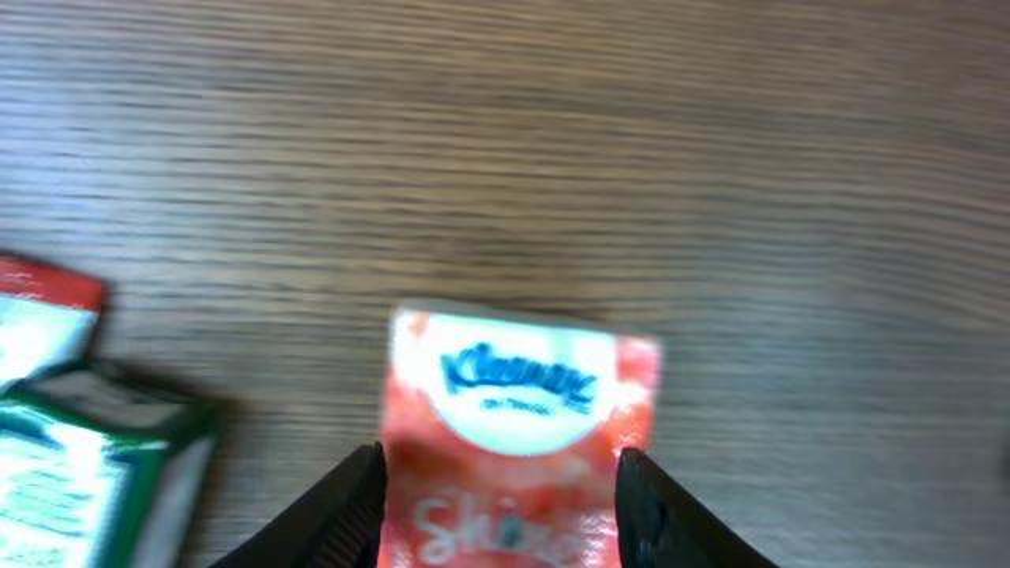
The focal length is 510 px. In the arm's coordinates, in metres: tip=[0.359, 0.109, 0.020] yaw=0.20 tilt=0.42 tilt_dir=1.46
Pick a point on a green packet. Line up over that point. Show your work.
Green packet: pixel (106, 439)
Spot straight below the gripper: (498, 468)
Gap right in the picture ≈ -0.071 m
Gap up in the picture ≈ 0.006 m
Picture right, in the arm's axes = (cos(yaw), sin(yaw)) = (cos(0.20), sin(0.20)) = (0.980, 0.199)
Picture up, in the arm's axes = (-sin(yaw), cos(yaw)) = (-0.199, 0.980)
Move = gap right * picture right + gap up * picture up = -0.071 * (0.980, 0.199) + 0.006 * (-0.199, 0.980) = (-0.071, -0.008) m
Goal = tip + move = (0.359, 0.109) + (-0.071, -0.008) = (0.288, 0.101) m
Length of the move = sqrt((-0.071)^2 + (-0.008)^2) = 0.071 m
Already lined up (within 0.02 m)? 0.071 >= 0.02, so no
